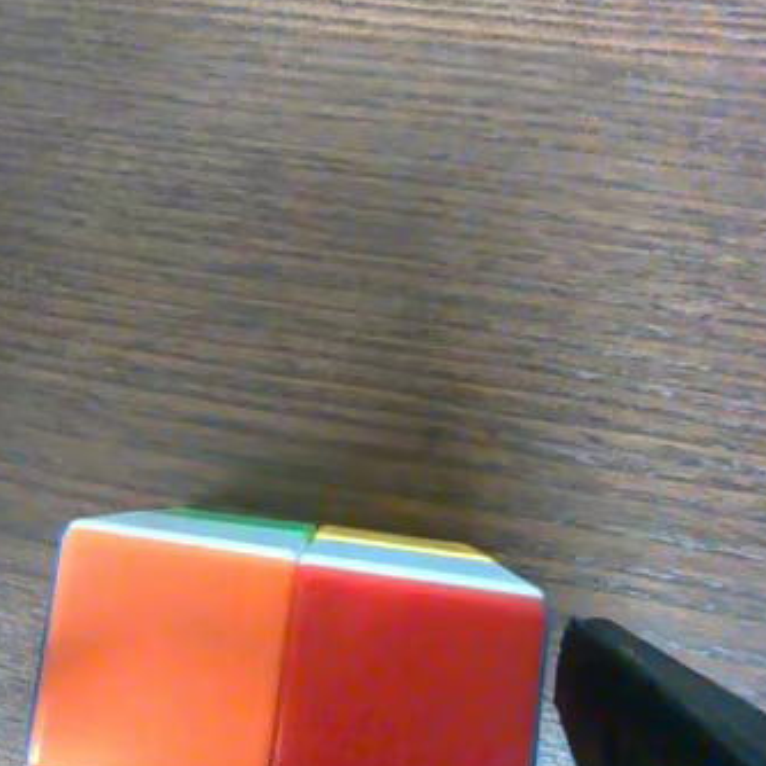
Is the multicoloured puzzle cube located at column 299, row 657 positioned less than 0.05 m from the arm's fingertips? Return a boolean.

true

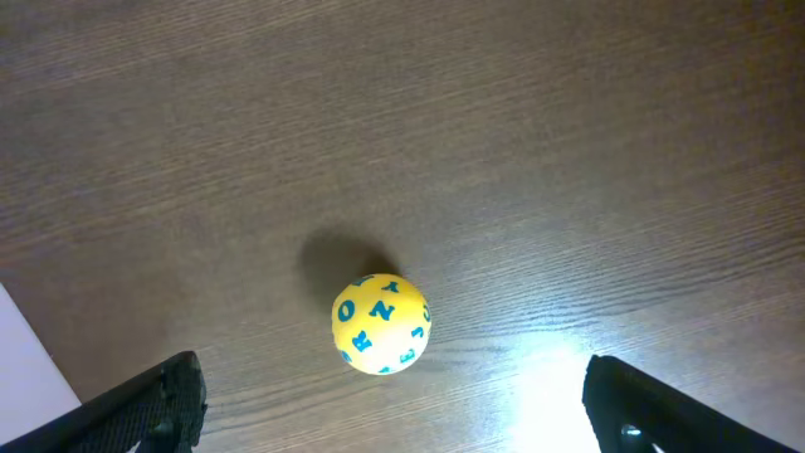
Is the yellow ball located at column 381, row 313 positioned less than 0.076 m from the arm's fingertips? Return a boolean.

false

